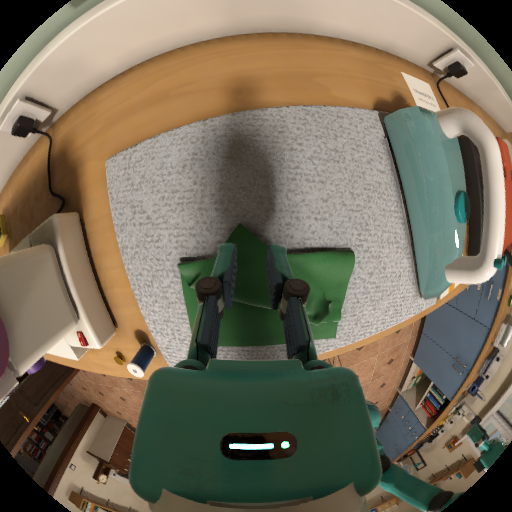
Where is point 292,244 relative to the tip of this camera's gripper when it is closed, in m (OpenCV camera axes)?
(0.043, -0.022, 0.072)

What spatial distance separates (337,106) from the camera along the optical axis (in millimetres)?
172

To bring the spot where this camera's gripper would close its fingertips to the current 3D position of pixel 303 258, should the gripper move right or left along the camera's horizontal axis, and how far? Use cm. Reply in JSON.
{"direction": "right", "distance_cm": 5.4}

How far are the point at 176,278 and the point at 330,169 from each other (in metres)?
0.22

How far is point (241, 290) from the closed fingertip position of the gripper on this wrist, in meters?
0.07

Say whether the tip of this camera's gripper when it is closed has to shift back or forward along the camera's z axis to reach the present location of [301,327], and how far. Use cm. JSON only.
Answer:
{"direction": "back", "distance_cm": 5.6}

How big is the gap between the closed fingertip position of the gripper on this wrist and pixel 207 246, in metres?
0.09

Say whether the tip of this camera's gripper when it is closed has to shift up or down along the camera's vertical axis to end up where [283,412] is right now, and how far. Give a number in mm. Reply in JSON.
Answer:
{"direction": "down", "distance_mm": 33}

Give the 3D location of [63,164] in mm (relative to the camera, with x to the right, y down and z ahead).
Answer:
(-326, -155, 175)

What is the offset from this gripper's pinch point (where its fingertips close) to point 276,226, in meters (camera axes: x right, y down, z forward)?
(0.025, -0.041, 0.067)

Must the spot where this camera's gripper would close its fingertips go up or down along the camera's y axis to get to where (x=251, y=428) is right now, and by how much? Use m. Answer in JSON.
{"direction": "down", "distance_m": 0.035}

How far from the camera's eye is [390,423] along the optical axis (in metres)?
1.38

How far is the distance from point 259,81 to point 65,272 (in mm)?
353

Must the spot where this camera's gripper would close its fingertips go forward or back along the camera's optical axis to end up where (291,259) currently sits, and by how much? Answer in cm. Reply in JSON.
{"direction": "forward", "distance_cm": 6.7}

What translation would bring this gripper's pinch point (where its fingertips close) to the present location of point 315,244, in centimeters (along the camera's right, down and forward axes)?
(7.1, -2.2, 7.3)

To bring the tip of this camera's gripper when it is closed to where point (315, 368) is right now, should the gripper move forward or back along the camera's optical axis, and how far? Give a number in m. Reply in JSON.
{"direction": "back", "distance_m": 0.076}

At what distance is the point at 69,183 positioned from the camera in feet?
0.60

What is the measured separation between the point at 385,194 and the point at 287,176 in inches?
5.29

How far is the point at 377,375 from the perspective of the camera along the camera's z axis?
4.380 ft

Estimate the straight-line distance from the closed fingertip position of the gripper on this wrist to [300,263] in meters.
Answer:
0.09
